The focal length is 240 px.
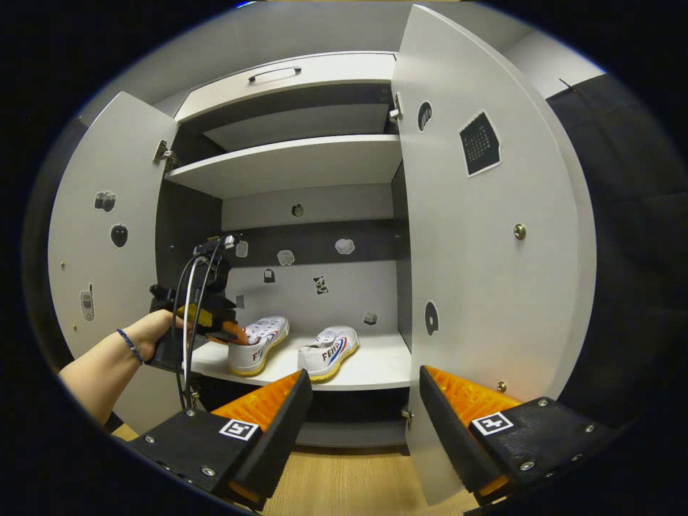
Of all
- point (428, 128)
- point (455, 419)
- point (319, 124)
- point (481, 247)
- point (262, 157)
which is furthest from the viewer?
point (319, 124)

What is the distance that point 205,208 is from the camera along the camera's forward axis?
525 mm

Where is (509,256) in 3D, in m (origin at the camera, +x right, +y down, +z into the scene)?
(0.088, -0.001, 0.098)

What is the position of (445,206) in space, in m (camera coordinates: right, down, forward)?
(0.089, -0.053, 0.183)

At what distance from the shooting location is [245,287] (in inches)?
23.95

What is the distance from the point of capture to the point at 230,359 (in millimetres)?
351

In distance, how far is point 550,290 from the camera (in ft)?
0.216

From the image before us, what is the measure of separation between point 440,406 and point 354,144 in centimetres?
41.7

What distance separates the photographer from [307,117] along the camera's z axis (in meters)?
0.472

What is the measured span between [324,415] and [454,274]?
528mm

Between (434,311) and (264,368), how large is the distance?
0.354m

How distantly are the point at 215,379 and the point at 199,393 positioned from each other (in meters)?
0.089

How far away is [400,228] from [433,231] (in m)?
0.265

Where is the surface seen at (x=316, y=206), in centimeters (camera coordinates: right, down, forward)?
(-7.5, -15.8, 59.5)

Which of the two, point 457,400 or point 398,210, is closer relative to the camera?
point 457,400

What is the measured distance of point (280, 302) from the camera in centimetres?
60.4

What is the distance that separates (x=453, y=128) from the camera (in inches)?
5.49

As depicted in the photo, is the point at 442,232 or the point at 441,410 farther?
the point at 442,232

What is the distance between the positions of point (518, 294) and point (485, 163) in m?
0.090

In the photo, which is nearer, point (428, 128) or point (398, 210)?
point (428, 128)

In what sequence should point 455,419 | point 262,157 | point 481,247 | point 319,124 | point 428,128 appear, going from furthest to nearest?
point 319,124, point 262,157, point 428,128, point 481,247, point 455,419

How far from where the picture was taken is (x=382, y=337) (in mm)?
538

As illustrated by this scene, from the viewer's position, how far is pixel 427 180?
22.2 cm
